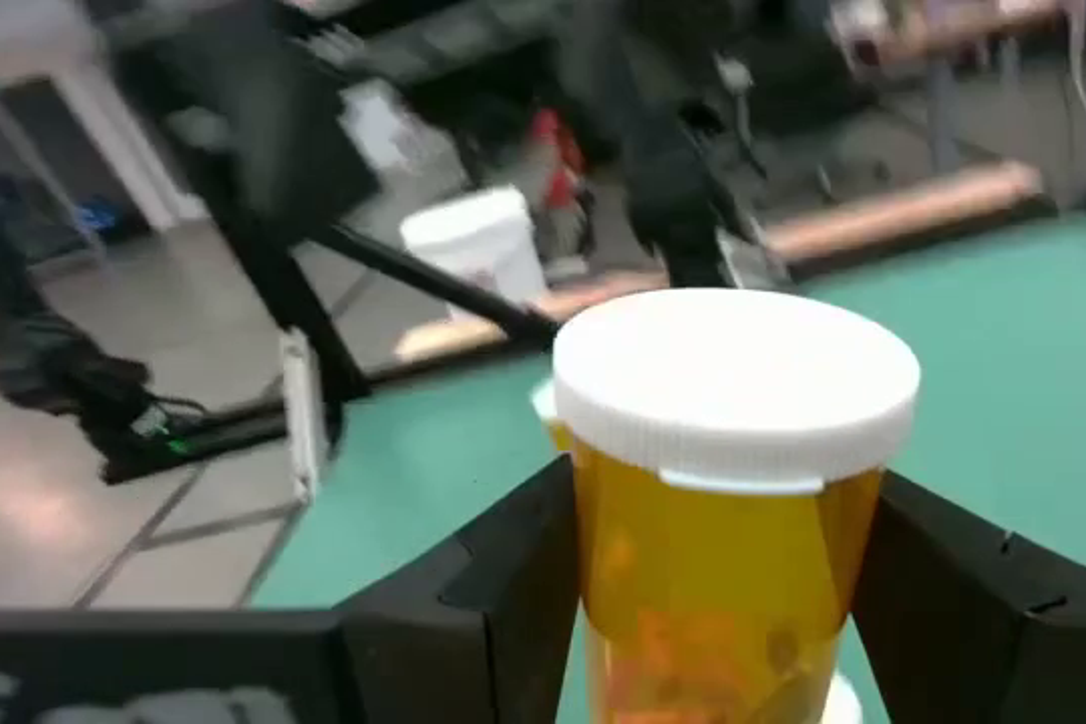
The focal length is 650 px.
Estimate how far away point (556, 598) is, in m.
0.08
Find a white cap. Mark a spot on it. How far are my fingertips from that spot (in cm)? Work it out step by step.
Where the fingertips would meet: pixel (703, 475), depth: about 10.9 cm
White cap: pixel (739, 389), depth: about 7.2 cm
Ahead = object depth - fingertip depth = 7.2 - 10.9 = -3.7 cm
Right of the fingertips: about 0.0 cm
Down from the fingertips: about -1.6 cm
Total distance = sqrt(ahead^2 + right^2 + down^2) = sqrt((-3.7)^2 + 0.0^2 + (-1.6)^2) = 4.0 cm
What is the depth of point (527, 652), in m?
0.07
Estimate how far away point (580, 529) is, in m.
0.09
